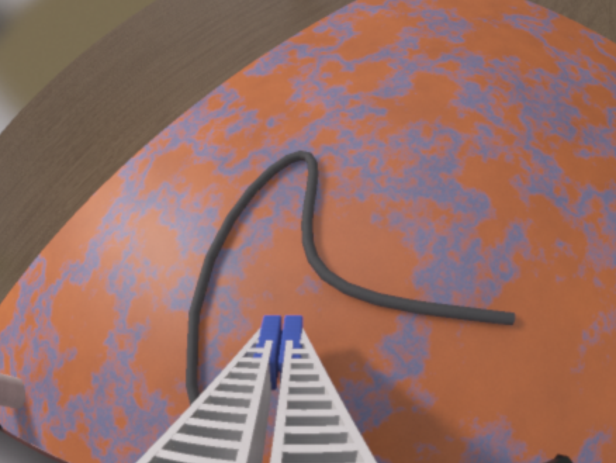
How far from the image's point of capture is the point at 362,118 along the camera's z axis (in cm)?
19.0

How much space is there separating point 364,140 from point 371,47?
10.9cm

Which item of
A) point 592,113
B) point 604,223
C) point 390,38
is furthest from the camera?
point 390,38

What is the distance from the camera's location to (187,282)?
0.16 metres

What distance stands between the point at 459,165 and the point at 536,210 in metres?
0.05

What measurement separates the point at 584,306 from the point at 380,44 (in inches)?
9.35

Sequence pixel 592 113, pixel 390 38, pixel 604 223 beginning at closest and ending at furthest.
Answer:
pixel 604 223
pixel 592 113
pixel 390 38

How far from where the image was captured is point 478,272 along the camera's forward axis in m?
0.13

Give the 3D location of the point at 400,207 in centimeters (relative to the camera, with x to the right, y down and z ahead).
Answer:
(4.7, -1.2, 15.7)

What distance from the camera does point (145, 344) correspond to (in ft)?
0.49

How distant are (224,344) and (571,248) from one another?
0.18 meters

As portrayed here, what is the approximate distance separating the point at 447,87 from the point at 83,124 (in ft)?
7.92

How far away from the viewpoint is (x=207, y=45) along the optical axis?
183.9cm

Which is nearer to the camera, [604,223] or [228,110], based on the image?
[604,223]

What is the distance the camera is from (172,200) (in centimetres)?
19.1

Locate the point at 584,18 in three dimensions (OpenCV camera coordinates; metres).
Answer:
(2.121, -1.528, 1.333)

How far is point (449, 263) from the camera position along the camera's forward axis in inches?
5.43

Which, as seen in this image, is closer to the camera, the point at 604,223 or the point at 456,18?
the point at 604,223

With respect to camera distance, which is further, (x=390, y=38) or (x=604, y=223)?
(x=390, y=38)

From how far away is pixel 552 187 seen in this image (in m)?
0.14

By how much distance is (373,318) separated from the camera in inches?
5.30

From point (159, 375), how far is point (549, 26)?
438 millimetres

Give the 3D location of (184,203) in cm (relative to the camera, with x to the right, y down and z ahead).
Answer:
(-7.7, -1.7, 18.8)
